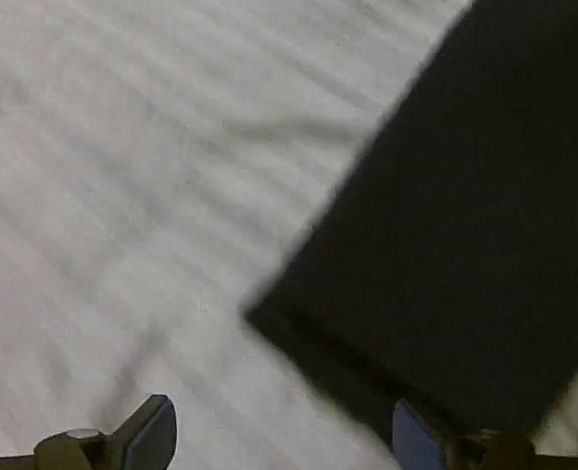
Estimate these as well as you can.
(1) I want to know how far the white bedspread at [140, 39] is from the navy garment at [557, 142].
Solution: about 8.8 inches
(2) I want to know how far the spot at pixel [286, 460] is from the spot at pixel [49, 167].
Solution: about 7.2 inches
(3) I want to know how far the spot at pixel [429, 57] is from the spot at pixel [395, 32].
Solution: about 1.0 inches
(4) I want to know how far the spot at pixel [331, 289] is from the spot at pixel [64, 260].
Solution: about 4.7 inches
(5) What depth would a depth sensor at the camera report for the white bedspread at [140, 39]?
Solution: about 12.2 inches
